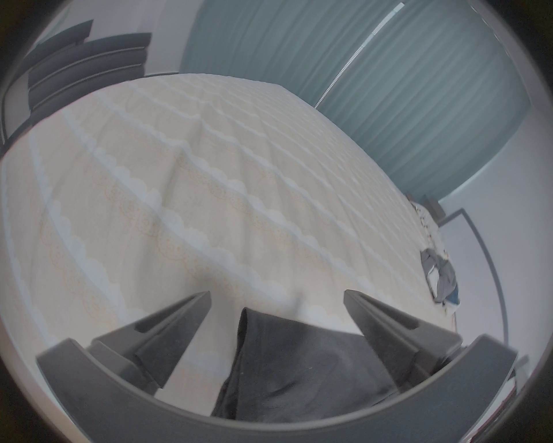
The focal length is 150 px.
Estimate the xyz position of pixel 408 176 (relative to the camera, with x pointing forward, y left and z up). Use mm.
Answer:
(1224, -1399, 480)

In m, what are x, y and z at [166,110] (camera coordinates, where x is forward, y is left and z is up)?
(0.182, 0.188, 0.190)

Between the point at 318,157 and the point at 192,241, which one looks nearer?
the point at 192,241

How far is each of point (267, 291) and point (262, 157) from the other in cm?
19.4

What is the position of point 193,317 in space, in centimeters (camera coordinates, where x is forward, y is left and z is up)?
(7.0, 4.7, -5.5)

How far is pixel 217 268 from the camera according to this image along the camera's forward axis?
118mm

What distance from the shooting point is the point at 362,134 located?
3.781 ft

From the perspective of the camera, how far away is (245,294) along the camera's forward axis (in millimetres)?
119

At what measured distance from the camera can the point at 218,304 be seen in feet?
0.341

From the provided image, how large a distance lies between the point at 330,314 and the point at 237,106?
0.443 m

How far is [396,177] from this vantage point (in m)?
1.283

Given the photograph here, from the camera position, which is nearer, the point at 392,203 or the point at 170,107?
the point at 170,107

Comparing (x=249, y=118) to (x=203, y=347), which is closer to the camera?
(x=203, y=347)

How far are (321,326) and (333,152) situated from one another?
49.5 cm

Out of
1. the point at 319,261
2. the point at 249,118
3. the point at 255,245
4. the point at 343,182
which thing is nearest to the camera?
the point at 255,245

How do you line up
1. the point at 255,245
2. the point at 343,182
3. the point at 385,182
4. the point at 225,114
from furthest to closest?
1. the point at 385,182
2. the point at 343,182
3. the point at 225,114
4. the point at 255,245

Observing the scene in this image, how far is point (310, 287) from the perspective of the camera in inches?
6.04

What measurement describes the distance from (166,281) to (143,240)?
38 mm

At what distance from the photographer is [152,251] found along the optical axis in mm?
95

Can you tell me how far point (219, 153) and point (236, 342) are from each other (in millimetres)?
214

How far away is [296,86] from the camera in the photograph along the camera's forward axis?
1054 millimetres

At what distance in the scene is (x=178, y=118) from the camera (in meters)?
0.185

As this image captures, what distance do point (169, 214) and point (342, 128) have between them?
1.545 metres
